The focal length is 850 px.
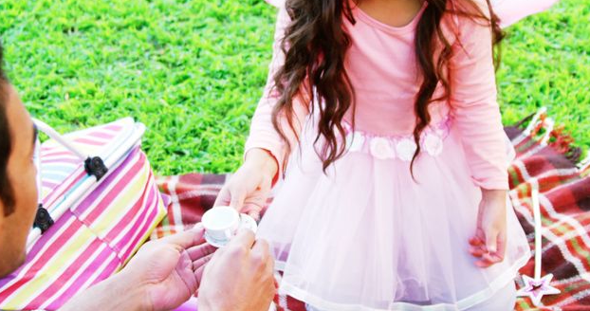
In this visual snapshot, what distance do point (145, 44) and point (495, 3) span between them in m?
2.04

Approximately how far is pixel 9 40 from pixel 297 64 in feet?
7.05

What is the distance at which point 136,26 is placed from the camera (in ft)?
13.3

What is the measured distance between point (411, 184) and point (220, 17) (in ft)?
6.33

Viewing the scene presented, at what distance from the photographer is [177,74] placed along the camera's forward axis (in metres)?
3.76

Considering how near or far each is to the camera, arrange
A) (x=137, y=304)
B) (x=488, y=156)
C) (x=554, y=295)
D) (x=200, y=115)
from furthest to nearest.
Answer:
(x=200, y=115), (x=554, y=295), (x=488, y=156), (x=137, y=304)

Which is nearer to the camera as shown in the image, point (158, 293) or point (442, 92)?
point (158, 293)

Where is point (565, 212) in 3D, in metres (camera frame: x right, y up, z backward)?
(0.96, -0.20, -3.09)

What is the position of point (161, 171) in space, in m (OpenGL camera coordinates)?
(-0.52, -0.06, -3.30)

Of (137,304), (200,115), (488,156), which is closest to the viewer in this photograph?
(137,304)

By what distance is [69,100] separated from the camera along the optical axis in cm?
361

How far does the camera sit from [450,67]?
2.27 meters

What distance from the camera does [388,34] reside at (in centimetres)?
223

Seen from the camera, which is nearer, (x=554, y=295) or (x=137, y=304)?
(x=137, y=304)

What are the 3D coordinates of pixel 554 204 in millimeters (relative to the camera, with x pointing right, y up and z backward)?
(921, -173, -3091)

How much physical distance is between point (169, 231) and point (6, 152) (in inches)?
66.4

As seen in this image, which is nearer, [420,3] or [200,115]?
[420,3]

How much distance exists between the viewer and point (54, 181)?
8.79 ft

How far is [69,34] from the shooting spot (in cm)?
404

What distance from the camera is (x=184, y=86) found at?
368 cm

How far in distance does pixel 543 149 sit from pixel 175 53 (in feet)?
5.46

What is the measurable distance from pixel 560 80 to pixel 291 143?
5.39 ft

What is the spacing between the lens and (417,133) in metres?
2.38
